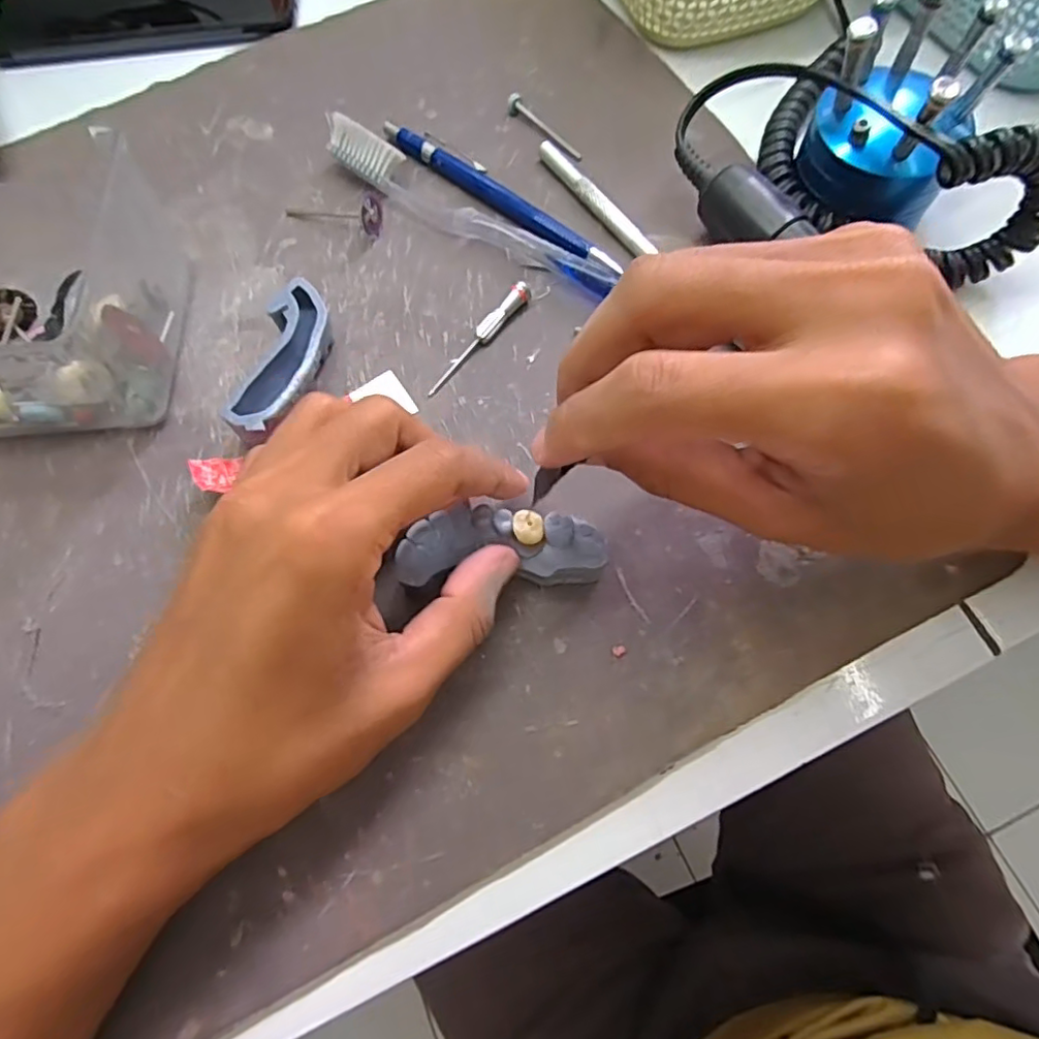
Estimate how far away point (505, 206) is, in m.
0.271
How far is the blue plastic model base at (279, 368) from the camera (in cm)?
24.1
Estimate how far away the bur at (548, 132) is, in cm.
29.0
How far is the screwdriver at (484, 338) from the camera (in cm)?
25.1
